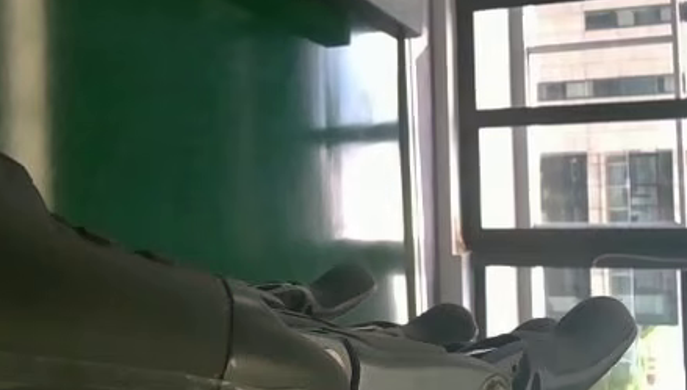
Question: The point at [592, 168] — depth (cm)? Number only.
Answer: 232.2

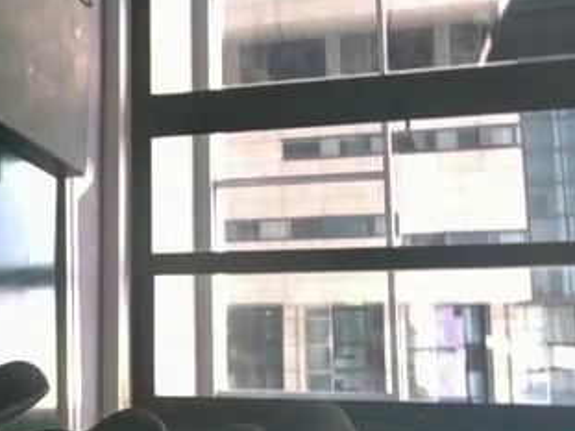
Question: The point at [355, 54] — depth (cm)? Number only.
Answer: 258.3

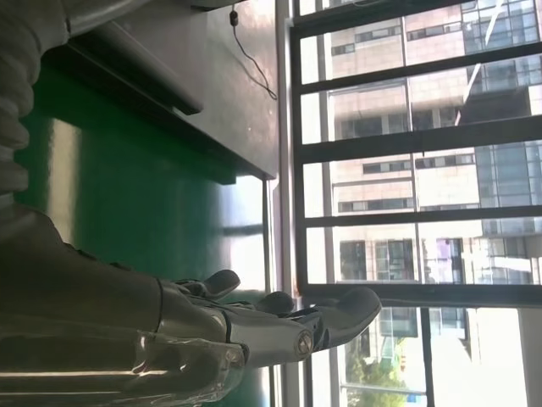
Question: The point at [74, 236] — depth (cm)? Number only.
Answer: 32.0

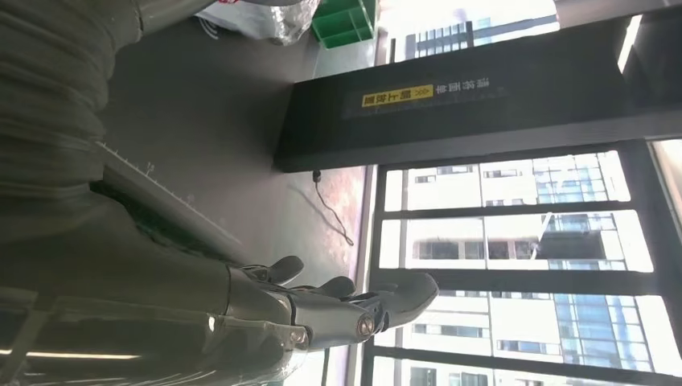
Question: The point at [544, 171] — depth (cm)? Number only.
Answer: 241.9

